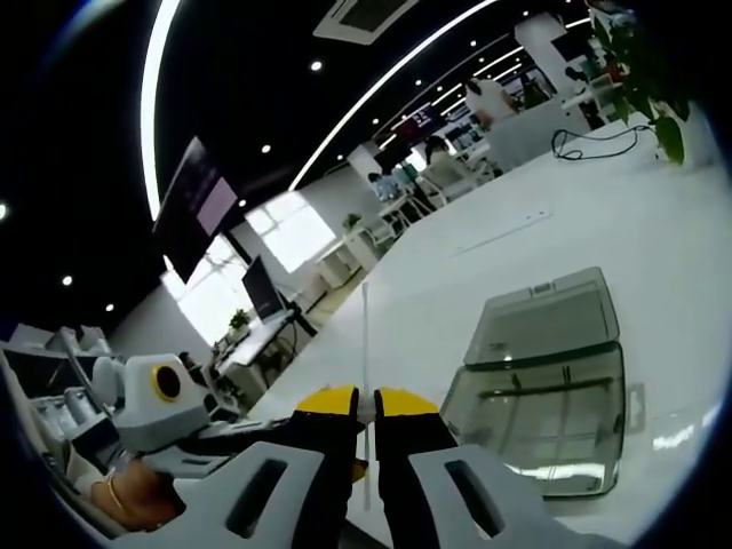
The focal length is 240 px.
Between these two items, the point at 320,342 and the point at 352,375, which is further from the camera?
the point at 320,342

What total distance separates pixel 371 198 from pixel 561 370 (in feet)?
18.837

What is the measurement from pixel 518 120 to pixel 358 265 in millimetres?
4194

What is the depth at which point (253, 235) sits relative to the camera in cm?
470.5

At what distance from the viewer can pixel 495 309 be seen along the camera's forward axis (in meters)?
0.272

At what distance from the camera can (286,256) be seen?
492.7cm

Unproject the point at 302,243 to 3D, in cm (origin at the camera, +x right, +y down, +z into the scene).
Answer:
(-142.1, -80.9, 517.4)

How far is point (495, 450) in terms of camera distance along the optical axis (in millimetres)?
150

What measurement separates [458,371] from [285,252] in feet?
16.769

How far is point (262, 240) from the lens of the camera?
15.635ft

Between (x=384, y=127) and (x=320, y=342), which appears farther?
(x=384, y=127)

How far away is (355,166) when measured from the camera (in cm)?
523.5

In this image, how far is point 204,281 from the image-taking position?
12.723 feet

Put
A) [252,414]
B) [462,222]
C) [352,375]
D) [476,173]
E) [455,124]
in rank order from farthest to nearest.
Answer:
[455,124], [476,173], [462,222], [252,414], [352,375]

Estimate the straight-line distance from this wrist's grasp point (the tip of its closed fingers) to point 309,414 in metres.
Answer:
0.056

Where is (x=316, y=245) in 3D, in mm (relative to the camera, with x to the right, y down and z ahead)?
(-1133, -769, 5303)

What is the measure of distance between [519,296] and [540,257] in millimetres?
126

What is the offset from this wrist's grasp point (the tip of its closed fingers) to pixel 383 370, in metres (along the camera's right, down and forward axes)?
(0.024, 0.088, 0.257)

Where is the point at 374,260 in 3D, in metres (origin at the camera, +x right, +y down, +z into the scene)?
(0.126, -0.320, 3.965)

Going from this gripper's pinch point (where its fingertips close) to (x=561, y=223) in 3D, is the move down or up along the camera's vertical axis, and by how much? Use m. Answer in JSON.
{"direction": "up", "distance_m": 0.166}

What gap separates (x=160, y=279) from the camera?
340.7 centimetres

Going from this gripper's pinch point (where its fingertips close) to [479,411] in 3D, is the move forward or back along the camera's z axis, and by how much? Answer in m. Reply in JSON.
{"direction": "forward", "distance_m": 0.074}

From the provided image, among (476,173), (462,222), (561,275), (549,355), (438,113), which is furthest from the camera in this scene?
(438,113)

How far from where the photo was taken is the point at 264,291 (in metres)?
0.877

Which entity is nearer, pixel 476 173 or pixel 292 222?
pixel 476 173

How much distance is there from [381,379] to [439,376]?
0.112m

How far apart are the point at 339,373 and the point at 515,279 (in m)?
0.376
